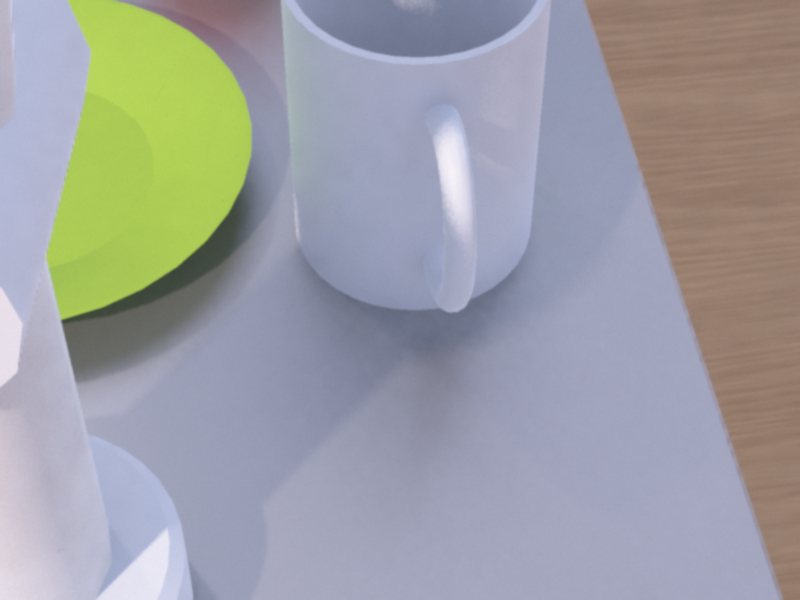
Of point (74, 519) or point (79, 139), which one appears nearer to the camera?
point (74, 519)

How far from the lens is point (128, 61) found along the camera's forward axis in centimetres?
65.7

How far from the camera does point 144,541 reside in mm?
493

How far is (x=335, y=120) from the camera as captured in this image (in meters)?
0.54

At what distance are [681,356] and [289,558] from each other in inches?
5.93

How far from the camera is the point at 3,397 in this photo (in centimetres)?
39.6

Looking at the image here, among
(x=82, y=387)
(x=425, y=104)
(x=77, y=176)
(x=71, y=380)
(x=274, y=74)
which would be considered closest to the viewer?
(x=71, y=380)

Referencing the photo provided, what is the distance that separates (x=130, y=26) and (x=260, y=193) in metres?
0.09

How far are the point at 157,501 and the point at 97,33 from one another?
0.764ft

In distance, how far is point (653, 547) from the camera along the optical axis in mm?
533

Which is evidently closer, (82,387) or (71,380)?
(71,380)

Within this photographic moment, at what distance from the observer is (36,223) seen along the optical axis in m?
0.35

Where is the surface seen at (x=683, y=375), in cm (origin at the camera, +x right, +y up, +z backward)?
(9.4, -2.5, -57.6)

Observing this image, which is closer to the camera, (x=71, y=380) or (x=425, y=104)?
(x=71, y=380)

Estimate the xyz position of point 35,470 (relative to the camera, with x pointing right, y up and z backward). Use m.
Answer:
(-0.089, -0.042, -0.423)

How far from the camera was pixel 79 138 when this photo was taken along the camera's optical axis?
2.102 ft

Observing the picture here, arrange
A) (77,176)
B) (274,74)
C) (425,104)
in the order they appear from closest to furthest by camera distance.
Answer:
(425,104)
(77,176)
(274,74)

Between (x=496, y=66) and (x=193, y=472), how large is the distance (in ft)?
0.53

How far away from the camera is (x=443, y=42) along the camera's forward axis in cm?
60.6

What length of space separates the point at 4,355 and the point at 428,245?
237 mm

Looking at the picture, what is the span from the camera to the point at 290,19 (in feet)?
1.72

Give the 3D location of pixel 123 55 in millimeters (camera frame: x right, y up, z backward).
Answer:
(-105, 93, -659)

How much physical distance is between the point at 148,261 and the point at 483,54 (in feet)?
0.48
